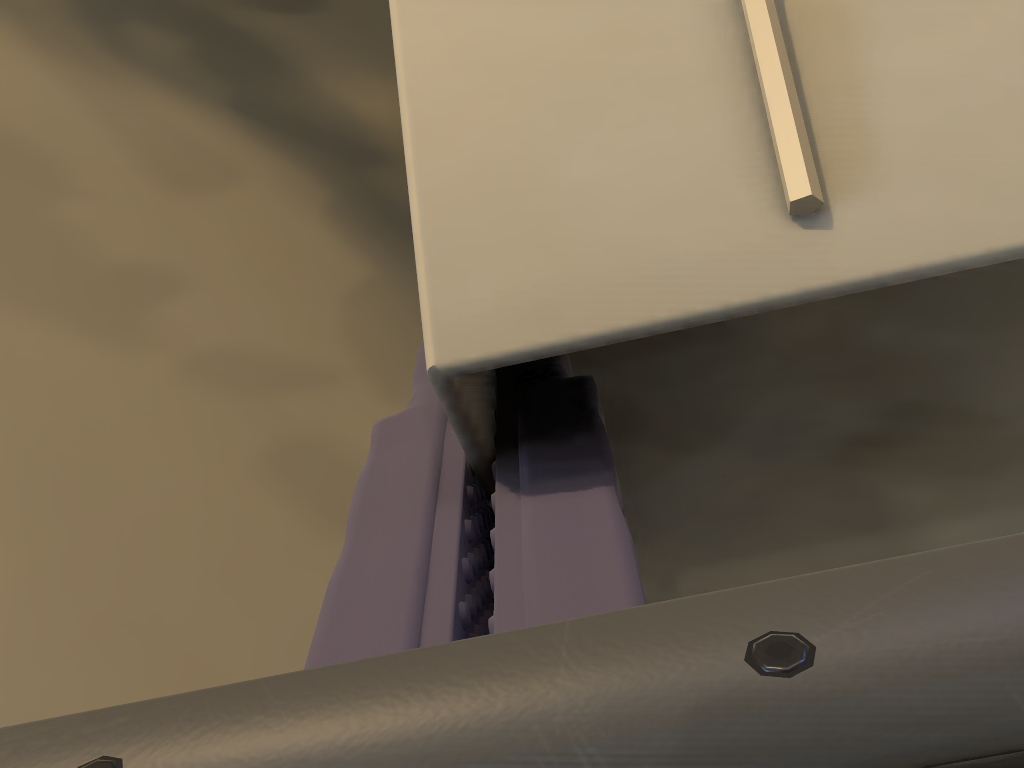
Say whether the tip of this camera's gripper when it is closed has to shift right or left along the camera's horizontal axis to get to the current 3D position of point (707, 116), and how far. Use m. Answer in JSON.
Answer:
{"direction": "right", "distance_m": 0.026}

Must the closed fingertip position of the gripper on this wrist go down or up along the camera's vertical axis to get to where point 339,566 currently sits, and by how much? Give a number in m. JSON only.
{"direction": "down", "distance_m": 0.023}

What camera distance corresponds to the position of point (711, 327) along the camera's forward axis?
218 mm

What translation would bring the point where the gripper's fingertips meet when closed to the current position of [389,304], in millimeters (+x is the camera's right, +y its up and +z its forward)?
(-51, 33, 232)

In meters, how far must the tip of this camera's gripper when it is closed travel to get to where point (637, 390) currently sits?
0.04

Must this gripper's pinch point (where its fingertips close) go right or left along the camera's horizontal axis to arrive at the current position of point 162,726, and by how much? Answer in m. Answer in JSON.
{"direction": "left", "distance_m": 0.025}

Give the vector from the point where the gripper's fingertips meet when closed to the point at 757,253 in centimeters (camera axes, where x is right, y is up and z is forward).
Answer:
(2.9, 1.3, -7.8)

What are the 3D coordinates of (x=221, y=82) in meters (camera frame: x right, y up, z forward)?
(-0.142, 0.148, 0.475)

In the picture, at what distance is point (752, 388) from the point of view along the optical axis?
8.20 inches

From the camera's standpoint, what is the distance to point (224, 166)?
0.43 meters

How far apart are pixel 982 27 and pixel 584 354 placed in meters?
0.12

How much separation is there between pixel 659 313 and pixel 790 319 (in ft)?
0.39

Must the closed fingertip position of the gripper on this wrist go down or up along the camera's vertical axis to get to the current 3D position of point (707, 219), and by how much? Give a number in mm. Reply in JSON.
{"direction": "up", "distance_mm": 17}

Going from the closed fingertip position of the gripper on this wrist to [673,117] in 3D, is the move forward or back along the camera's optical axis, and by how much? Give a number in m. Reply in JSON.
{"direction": "back", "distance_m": 0.065}

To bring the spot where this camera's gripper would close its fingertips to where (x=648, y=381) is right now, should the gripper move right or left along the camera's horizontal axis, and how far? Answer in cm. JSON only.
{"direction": "right", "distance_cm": 3.2}

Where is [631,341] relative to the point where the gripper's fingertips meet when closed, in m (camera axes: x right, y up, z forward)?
(0.029, 0.008, 0.034)

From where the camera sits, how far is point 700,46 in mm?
126

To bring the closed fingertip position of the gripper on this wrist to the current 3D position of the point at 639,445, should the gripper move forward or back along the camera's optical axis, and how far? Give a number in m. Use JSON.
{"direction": "forward", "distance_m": 0.020}

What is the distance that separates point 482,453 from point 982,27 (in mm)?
81

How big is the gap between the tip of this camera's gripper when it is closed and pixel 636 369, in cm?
4.2
